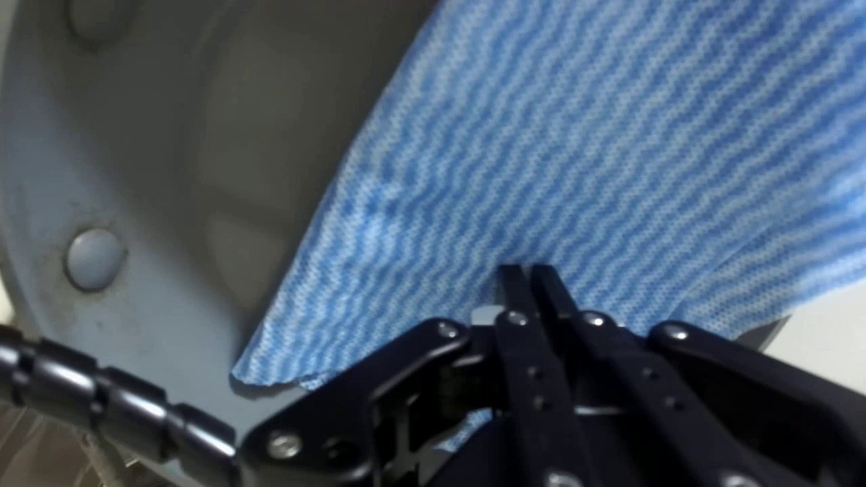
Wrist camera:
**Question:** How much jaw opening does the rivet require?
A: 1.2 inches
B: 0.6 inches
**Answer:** B: 0.6 inches

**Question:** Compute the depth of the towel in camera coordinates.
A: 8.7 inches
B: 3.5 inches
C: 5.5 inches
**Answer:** C: 5.5 inches

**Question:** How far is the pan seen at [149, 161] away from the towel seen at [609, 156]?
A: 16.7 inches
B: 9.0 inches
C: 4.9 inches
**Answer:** C: 4.9 inches

